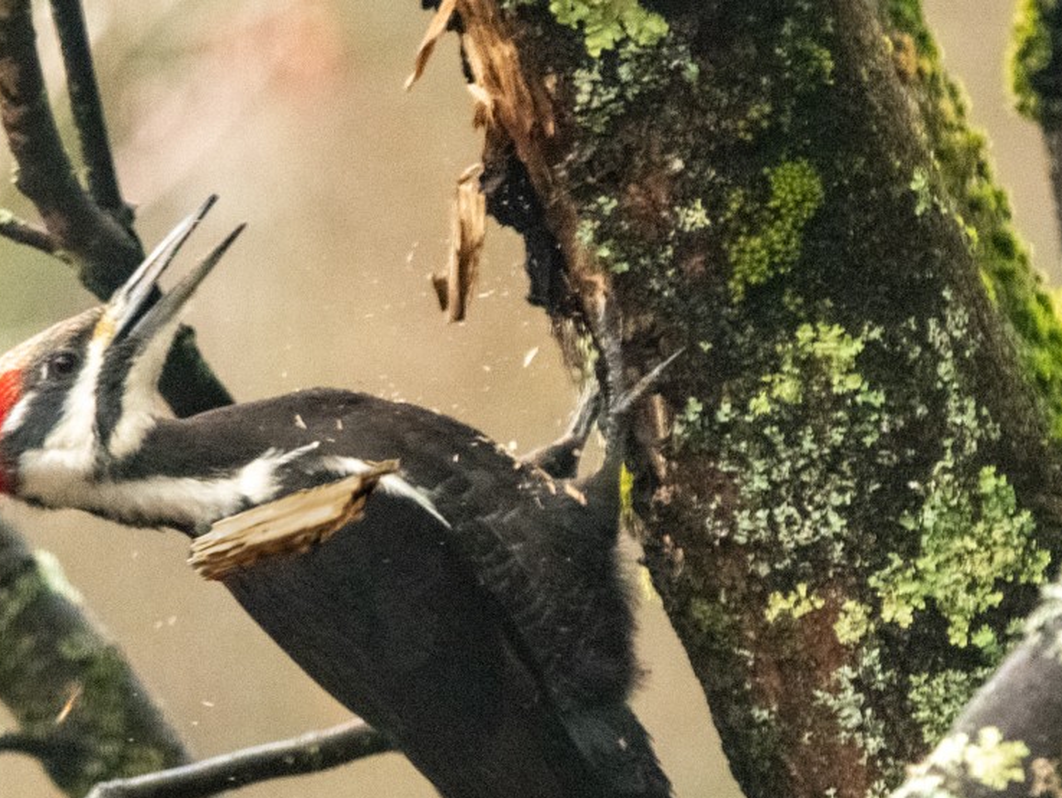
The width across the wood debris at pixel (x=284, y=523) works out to 0.017 meters.
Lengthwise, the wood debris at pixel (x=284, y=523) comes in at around 0.066 meters.
